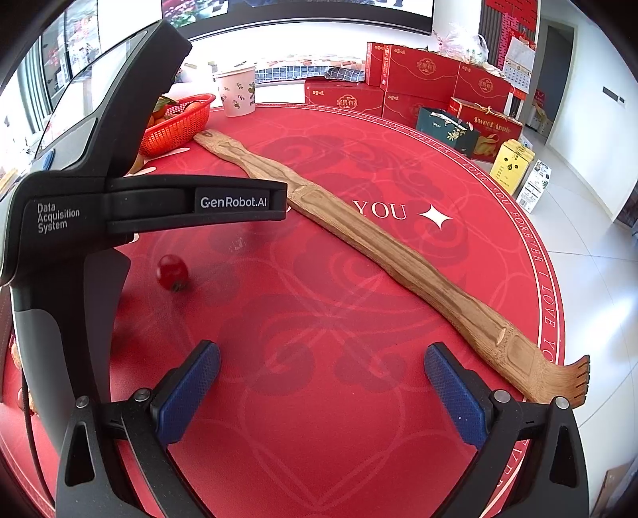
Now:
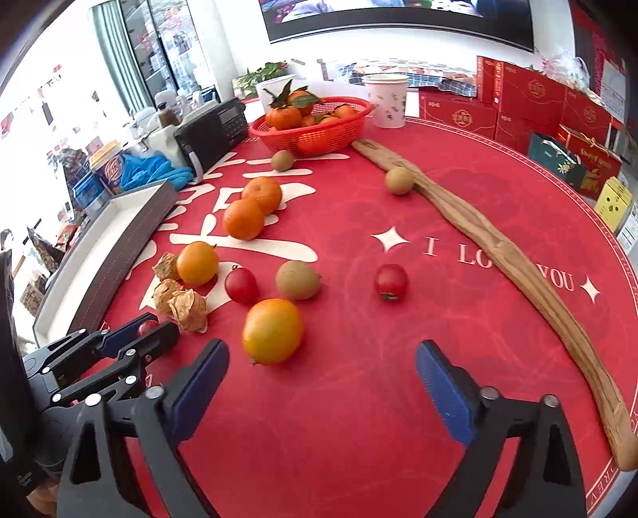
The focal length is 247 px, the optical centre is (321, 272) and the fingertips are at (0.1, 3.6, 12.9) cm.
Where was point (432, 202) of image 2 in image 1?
[243, 169]
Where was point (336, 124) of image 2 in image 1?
[177, 119]
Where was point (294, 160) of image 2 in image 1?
[145, 161]
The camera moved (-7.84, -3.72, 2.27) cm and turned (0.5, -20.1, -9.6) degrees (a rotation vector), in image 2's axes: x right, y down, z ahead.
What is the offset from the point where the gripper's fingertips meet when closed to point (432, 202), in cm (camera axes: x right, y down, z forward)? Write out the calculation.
Same point in image 1: (243, 169)
Lens distortion: too large to triangulate
Estimated depth ~ 19.9 cm
Right of the camera ~ 10.0 cm
Down from the camera ~ -6.3 cm
From the fingertips = (right, down, depth) - fingertips = (10.0, -6.3, 19.9) - (0.1, 3.6, 12.9) = (9.9, -9.9, 7.0) cm
If I closed now, would that point be between the fingertips? no
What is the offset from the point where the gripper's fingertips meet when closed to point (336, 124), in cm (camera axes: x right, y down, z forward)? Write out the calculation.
Same point in image 1: (177, 119)
Lens distortion: too large to triangulate
Estimated depth ~ 23.5 cm
Right of the camera ~ 1.7 cm
Down from the camera ~ -16.3 cm
From the fingertips = (right, down, depth) - fingertips = (1.7, -16.3, 23.5) - (0.1, 3.6, 12.9) = (1.6, -19.9, 10.6) cm
If I closed now, would that point be between the fingertips? no
